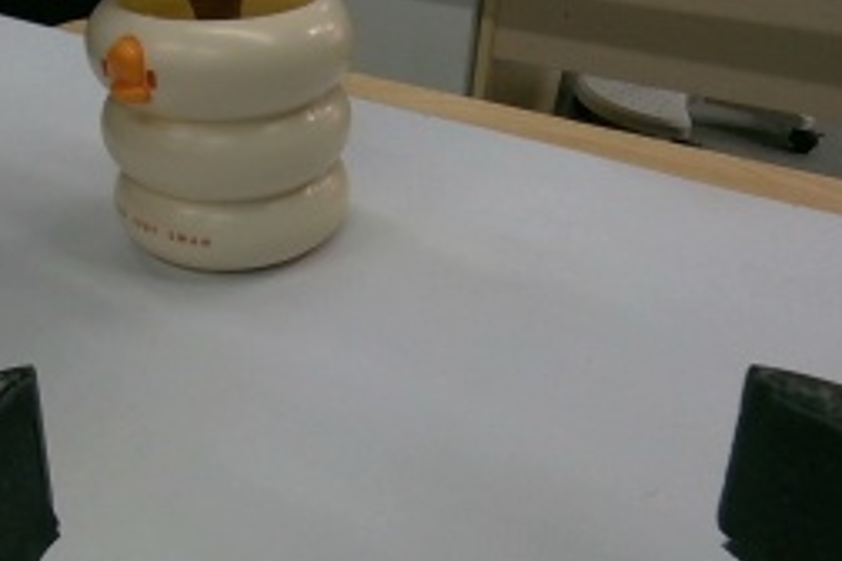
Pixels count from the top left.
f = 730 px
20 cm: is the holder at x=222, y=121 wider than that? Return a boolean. False
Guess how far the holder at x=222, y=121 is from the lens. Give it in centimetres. 26.1
